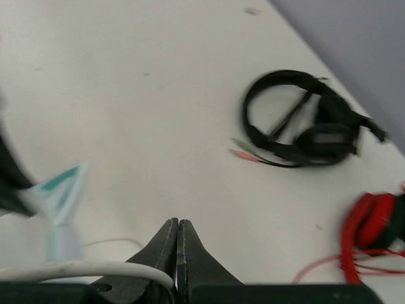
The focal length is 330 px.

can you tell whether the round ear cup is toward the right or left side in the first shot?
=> right
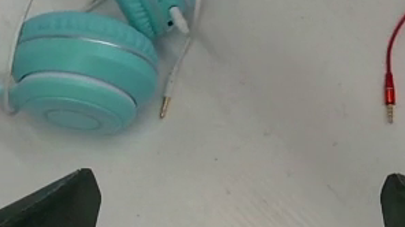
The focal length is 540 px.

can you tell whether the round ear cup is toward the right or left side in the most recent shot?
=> left
